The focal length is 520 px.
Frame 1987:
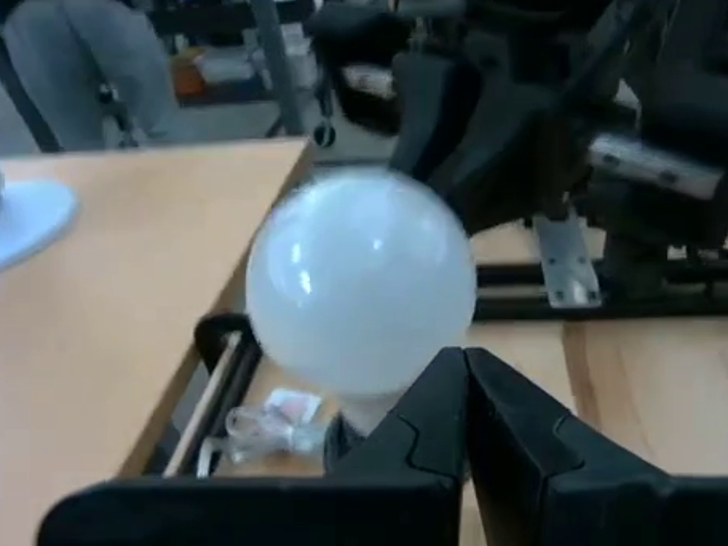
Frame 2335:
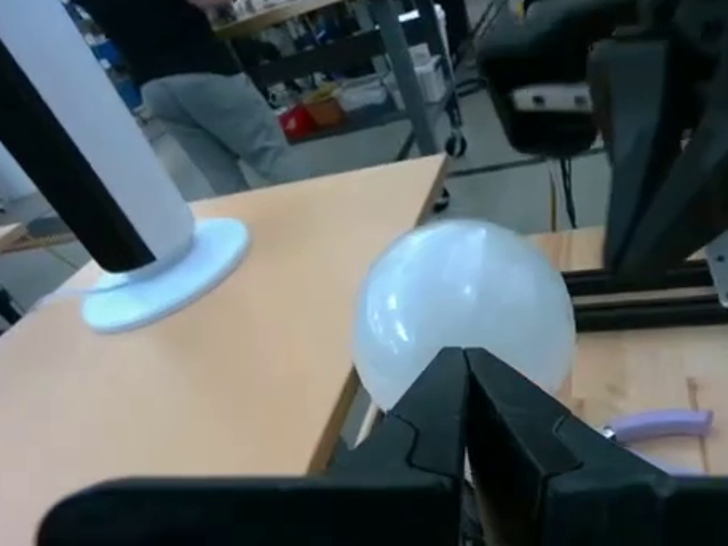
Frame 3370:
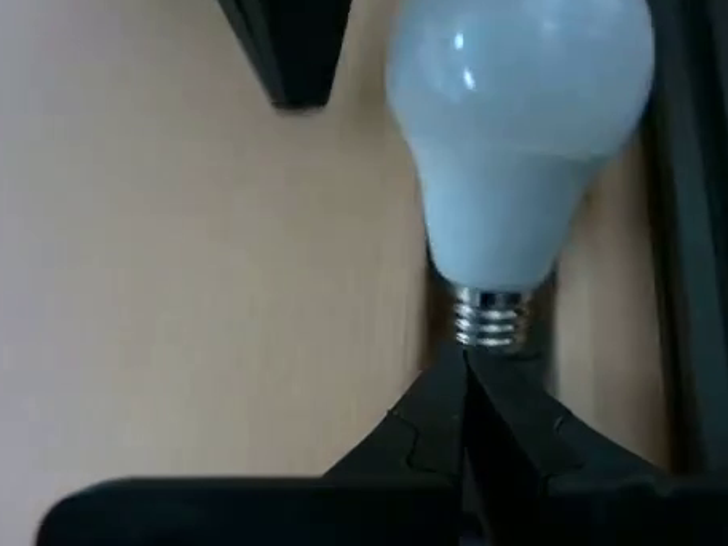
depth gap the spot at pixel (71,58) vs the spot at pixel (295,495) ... 0.145 m
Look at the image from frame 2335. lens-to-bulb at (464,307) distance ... 0.123 m
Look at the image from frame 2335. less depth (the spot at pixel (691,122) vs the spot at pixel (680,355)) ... the spot at pixel (691,122)
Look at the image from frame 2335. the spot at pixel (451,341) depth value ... 0.121 m
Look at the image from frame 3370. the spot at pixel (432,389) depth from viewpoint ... 0.082 m
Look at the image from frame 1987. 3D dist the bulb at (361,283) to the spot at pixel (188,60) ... 2.604 m
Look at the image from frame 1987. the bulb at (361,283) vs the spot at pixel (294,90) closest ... the bulb at (361,283)
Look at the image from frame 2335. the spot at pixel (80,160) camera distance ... 0.730 m
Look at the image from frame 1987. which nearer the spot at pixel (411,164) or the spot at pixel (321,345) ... the spot at pixel (321,345)
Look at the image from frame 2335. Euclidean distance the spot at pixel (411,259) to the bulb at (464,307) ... 0.021 m
